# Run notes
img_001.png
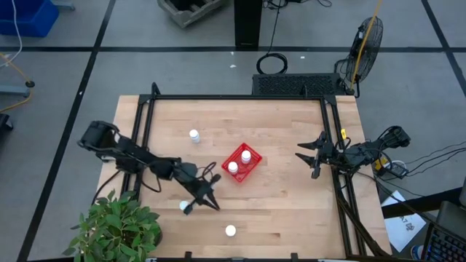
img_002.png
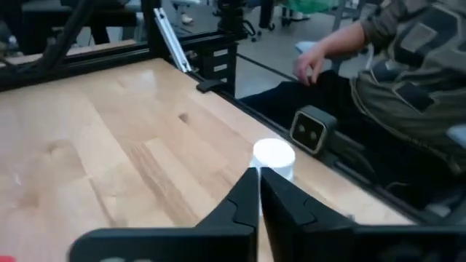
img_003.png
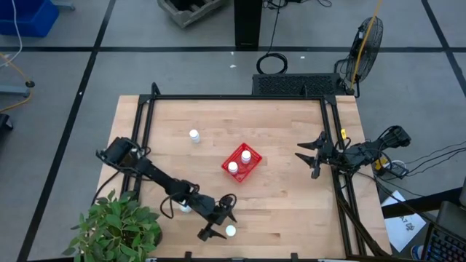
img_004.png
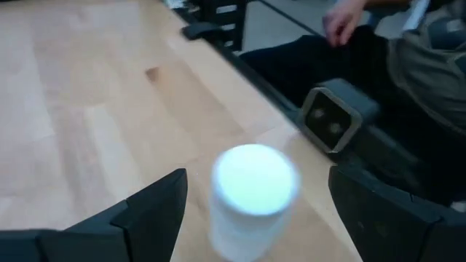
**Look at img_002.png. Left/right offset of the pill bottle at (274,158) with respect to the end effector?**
Approximately 2.3 centimeters right.

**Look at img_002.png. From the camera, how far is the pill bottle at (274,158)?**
I'd estimate 19.7 centimeters.

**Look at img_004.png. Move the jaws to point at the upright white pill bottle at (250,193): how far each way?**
Jog 0.4 centimeters left and 0.0 centimeters down.

